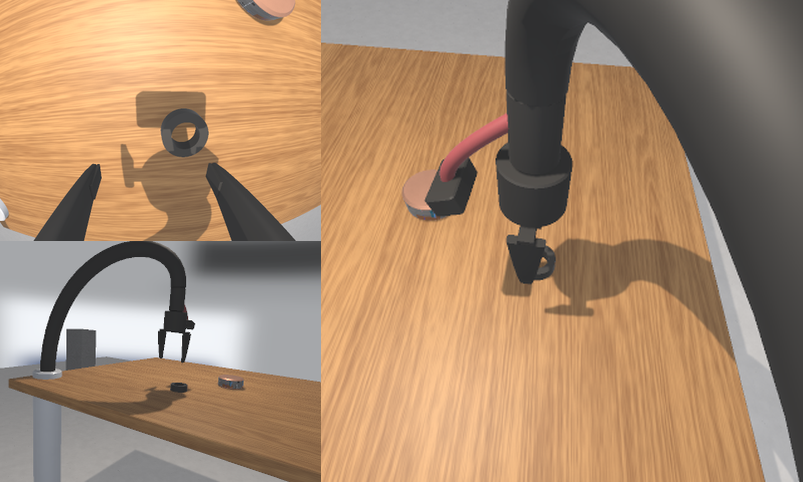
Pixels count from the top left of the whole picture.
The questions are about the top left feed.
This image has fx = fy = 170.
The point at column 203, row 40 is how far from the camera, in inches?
Its depth is about 6.9 in.
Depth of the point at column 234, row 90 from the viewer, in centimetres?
I'd estimate 19.7 cm.
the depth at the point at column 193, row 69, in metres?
0.186 m, roughly.
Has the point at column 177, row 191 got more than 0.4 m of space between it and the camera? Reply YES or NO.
NO
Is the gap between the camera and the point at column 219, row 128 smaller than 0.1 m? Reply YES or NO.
NO
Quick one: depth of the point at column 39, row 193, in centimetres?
Approximately 22.9 cm.
